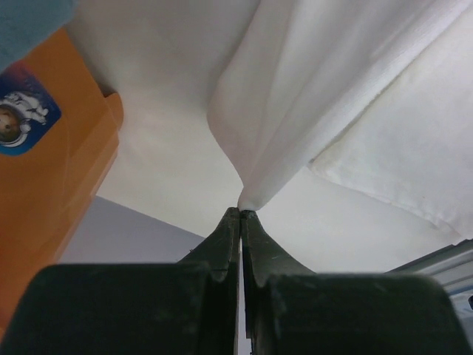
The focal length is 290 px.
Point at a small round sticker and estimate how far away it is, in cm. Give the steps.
Pixel: (18, 111)
Edges: (31, 74), (31, 148)
Size in pixels = 148 - 74 = 74 px
Physical size: about 3.5 cm
Distance from the camera = focal length * physical size / size in pixels = 290 * 3.5 / 74 = 13.7 cm
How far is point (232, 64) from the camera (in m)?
0.180
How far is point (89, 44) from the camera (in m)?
0.189
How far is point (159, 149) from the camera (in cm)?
25.0
